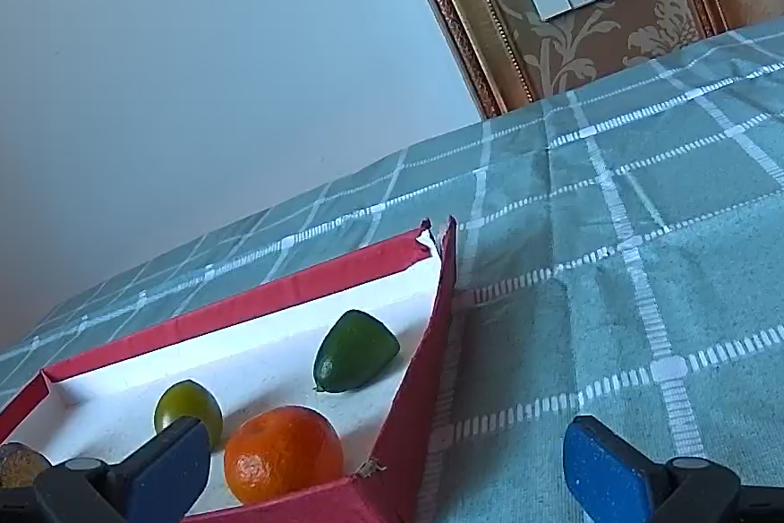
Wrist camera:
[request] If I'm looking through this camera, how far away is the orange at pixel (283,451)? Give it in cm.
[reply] 23 centimeters
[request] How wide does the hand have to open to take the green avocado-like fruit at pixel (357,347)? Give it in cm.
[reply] 3 centimeters
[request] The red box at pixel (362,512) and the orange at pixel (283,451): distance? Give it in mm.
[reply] 46 millimeters
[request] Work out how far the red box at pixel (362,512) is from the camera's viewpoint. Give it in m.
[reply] 0.19 meters
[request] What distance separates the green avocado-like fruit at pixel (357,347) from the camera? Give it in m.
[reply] 0.29 meters
